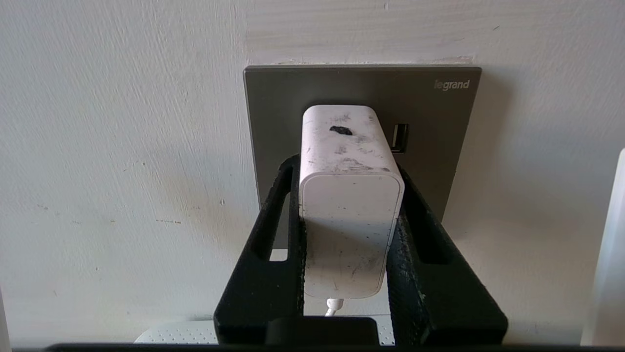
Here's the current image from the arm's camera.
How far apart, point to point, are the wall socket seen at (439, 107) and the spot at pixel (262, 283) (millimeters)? 105 millimeters
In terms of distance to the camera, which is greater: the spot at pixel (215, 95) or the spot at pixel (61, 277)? the spot at pixel (61, 277)
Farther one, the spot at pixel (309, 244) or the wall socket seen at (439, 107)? the wall socket seen at (439, 107)
